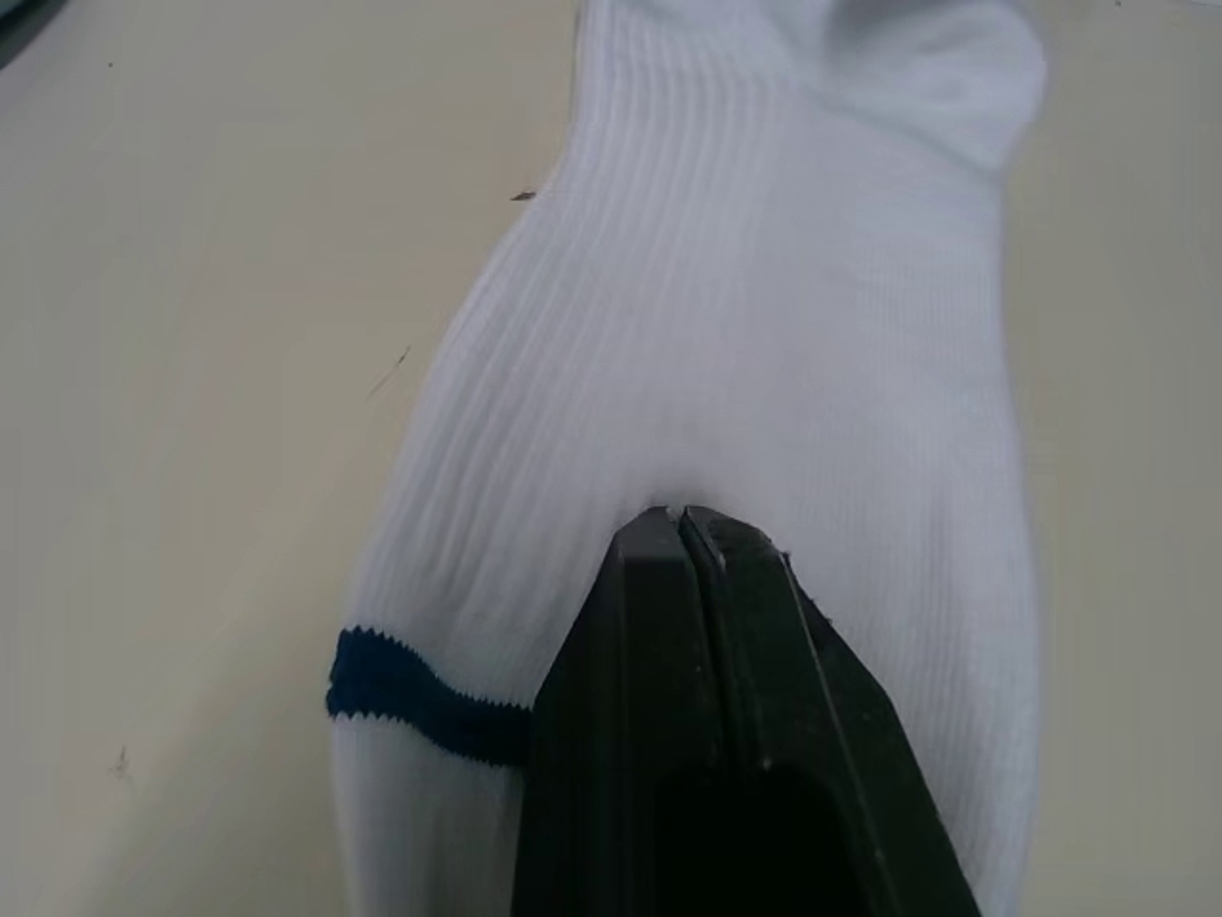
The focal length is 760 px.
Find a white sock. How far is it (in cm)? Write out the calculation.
Pixel: (736, 316)
Edges: (402, 455), (1018, 461)
Size in pixels = √((1018 − 402)² + (461 − 455)²) = 616 px
Physical size ≈ 8.6 cm
Depth = focal length × physical size / size in pixels = 760 × 8.6 / 616 = 10.6 cm
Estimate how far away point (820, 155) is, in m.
0.134
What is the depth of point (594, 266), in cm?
11.5
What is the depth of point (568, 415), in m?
0.099
